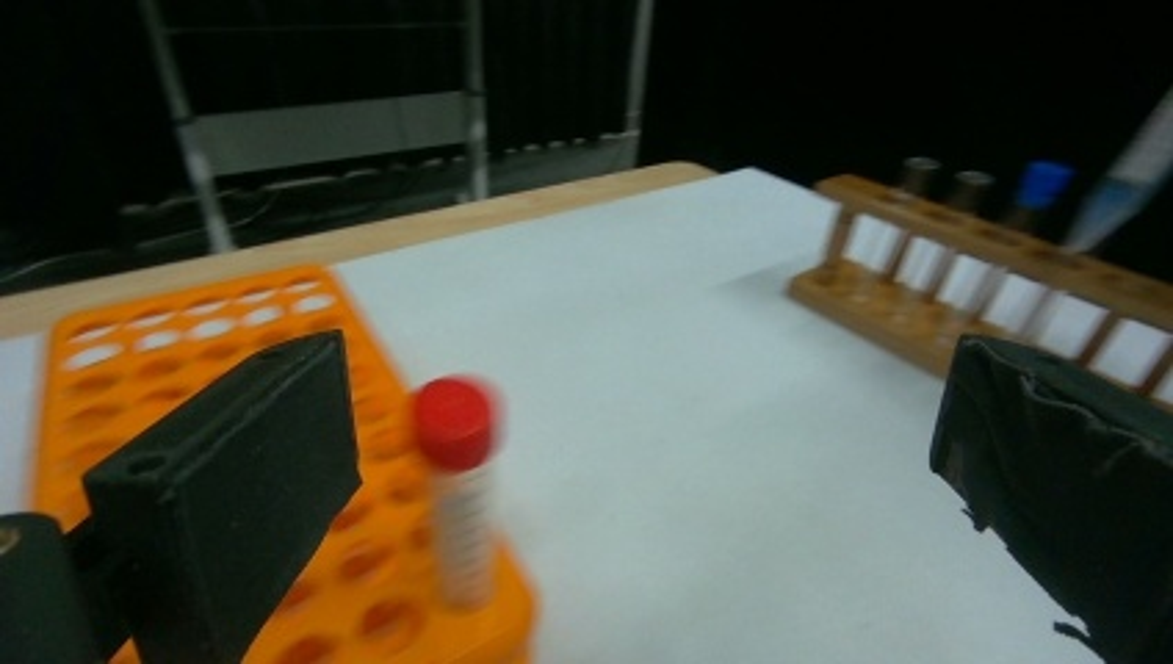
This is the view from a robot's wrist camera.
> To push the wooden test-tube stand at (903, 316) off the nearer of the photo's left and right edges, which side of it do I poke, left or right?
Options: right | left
left
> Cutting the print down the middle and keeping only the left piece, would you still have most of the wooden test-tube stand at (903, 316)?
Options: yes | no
no
